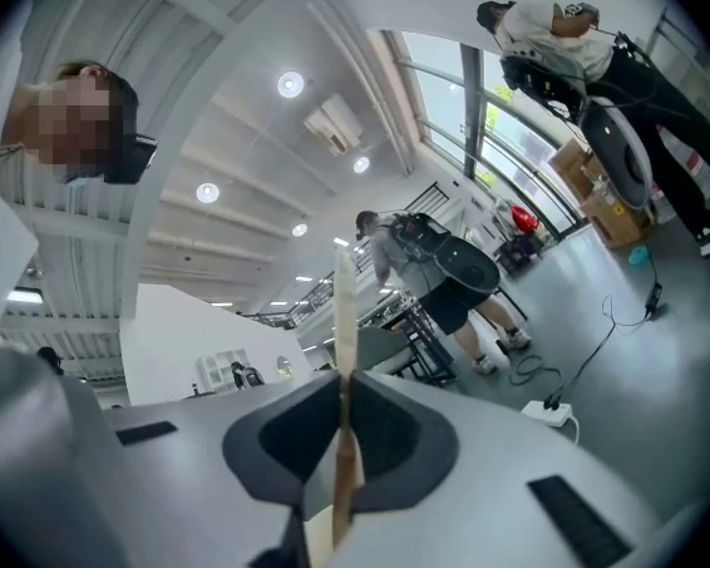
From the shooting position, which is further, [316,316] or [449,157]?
[316,316]

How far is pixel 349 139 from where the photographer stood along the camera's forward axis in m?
4.303

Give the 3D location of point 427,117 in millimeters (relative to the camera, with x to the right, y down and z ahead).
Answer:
(1796, -4065, 3521)

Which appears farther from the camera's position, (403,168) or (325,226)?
(325,226)

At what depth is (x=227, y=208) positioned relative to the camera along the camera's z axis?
5113 mm

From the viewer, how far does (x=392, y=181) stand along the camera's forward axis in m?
6.233

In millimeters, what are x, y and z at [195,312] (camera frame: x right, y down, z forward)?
(-3432, 647, 3300)

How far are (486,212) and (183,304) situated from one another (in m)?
7.440

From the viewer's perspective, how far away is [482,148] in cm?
283.3

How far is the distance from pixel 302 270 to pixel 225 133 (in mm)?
6156

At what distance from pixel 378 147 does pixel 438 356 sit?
6262mm

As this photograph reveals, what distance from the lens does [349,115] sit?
3.733 metres

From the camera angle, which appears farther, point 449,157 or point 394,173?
point 394,173

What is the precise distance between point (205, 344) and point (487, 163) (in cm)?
679.7

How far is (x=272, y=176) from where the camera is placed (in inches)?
195.32

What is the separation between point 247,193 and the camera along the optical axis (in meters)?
5.050

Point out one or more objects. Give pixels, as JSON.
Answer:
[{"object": "bamboo-coloured toothbrush", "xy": [340, 312]}]

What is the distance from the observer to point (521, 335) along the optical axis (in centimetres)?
109.9
